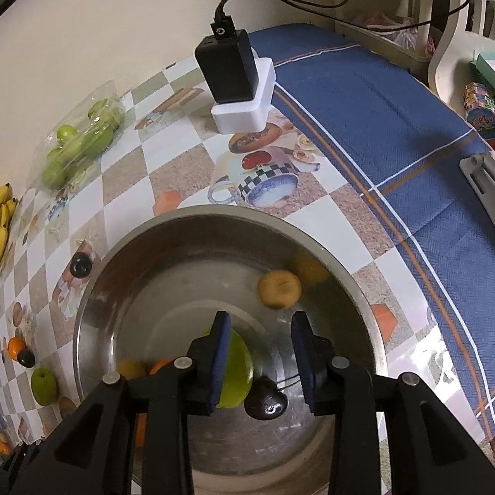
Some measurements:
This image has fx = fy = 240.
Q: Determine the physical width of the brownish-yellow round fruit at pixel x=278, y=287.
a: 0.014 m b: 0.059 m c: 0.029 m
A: c: 0.029 m
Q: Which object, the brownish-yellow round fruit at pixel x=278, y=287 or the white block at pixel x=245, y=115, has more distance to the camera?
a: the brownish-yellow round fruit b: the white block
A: b: the white block
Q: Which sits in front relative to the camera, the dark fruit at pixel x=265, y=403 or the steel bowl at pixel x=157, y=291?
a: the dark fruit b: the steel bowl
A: a: the dark fruit
